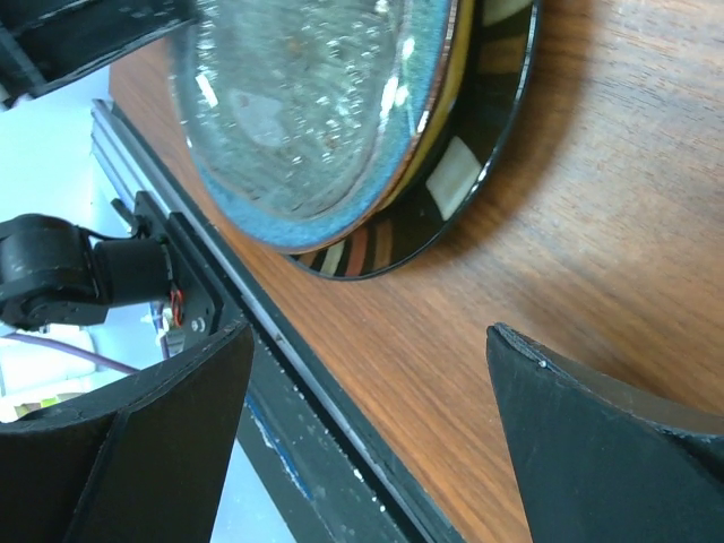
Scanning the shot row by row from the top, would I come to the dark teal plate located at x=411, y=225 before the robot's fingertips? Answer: Yes.
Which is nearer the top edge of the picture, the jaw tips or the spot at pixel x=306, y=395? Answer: The jaw tips.
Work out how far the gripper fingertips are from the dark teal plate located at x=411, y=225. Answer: Approx. 2.7 inches.
